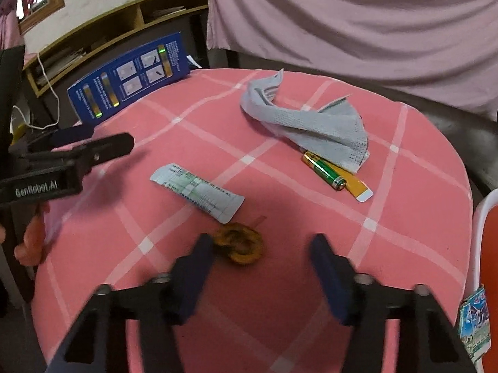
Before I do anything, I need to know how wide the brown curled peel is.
About 29 millimetres.

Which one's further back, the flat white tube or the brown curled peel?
The flat white tube.

